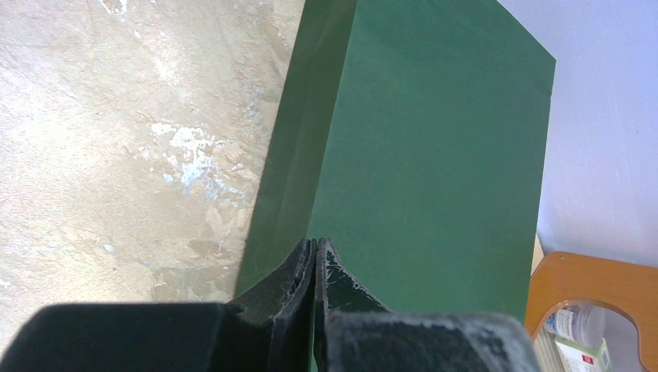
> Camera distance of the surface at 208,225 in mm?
The estimated depth of the surface at 208,225 from the camera is 230mm.
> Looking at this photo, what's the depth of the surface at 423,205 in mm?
Looking through the camera, the surface at 423,205 is about 226mm away.
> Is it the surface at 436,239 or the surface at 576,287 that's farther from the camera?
Out of the surface at 436,239 and the surface at 576,287, the one further from the camera is the surface at 576,287.
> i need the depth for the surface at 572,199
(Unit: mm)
The estimated depth of the surface at 572,199 from the camera is 452mm.
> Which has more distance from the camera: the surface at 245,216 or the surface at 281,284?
Of the surface at 281,284 and the surface at 245,216, the camera is farther from the surface at 245,216.
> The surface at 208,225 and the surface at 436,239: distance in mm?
The straight-line distance between the surface at 208,225 and the surface at 436,239 is 158mm.
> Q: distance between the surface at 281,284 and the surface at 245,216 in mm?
The surface at 281,284 and the surface at 245,216 are 162mm apart.
